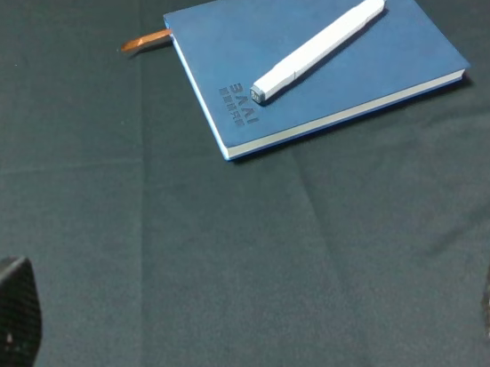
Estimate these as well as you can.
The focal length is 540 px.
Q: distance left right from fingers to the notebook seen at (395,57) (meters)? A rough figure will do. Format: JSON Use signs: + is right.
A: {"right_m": 0.12}
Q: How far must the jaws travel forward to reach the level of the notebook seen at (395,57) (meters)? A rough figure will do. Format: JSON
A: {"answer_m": 0.33}
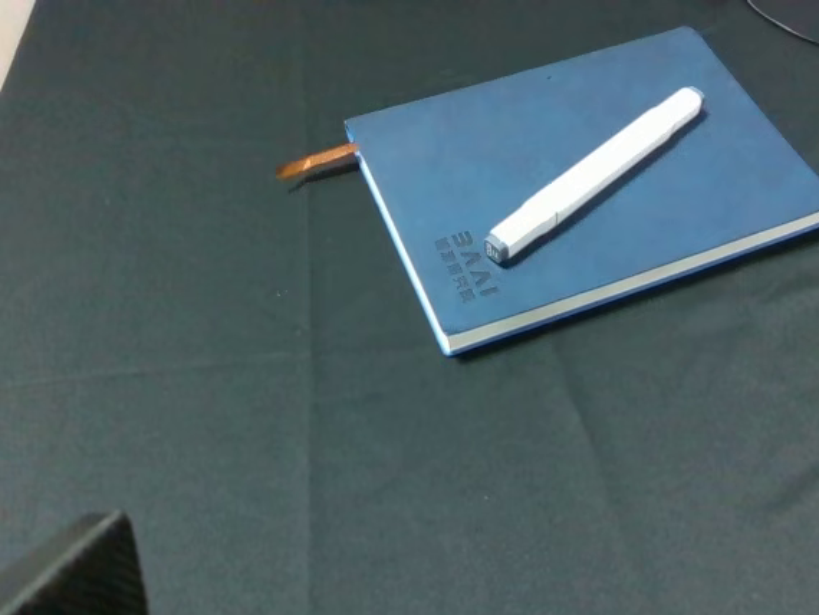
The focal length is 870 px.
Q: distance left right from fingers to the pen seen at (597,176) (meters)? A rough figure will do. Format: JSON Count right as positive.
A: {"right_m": 0.06}
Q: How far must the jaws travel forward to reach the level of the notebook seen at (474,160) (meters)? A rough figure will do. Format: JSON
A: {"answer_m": 0.34}
